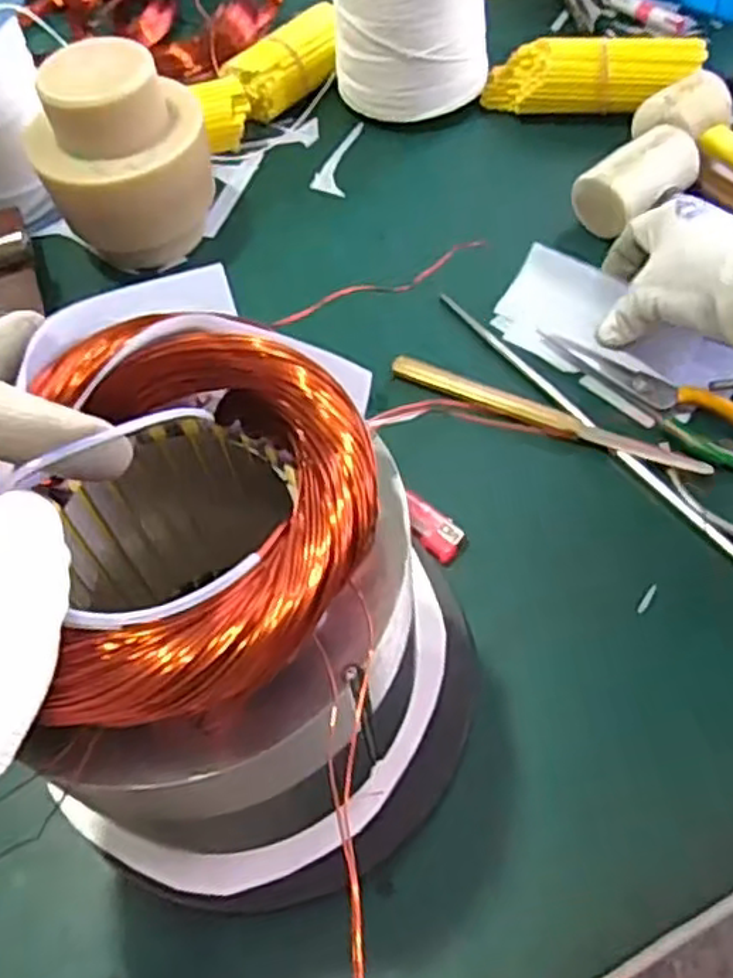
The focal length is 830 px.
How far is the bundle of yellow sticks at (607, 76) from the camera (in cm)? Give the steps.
Opposite edges: (493, 67), (704, 66)
Physical span ≈ 15.5 cm
Span in the image = √((704 − 493)² + (67 − 66)²) = 211 px
Distance = focal length × physical span / span in the image = 830 × 15.5 / 211 = 61.0 cm
